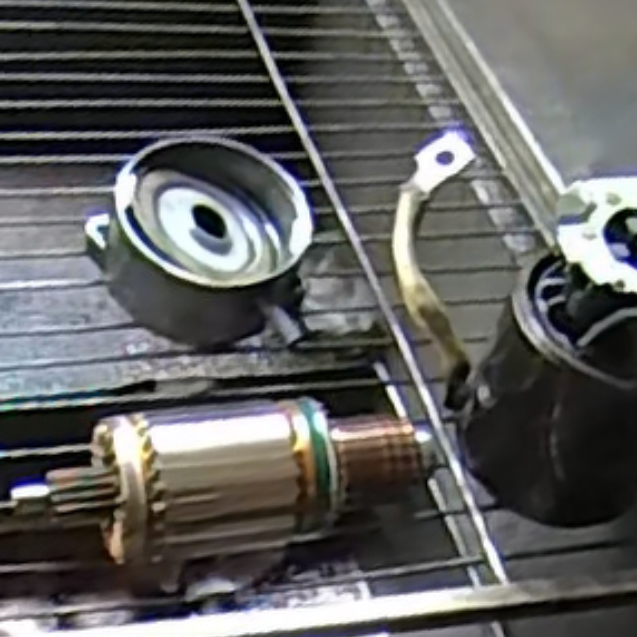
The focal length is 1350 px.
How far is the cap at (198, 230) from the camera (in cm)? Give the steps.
Edges: (85, 237), (313, 237)
Actual span ≈ 10.9 cm
Apparent span = 313 − 85 = 228 px
Depth = focal length × actual span ÷ apparent span = 1350 × 10.9 ÷ 228 = 64.5 cm
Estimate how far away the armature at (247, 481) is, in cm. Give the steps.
Edges: (8, 506), (432, 473)
Actual span ≈ 17.4 cm
Apparent span = √((432 − 8)² + (506 − 473)²) = 425 px
Depth = focal length × actual span ÷ apparent span = 1350 × 17.4 ÷ 425 = 55.3 cm
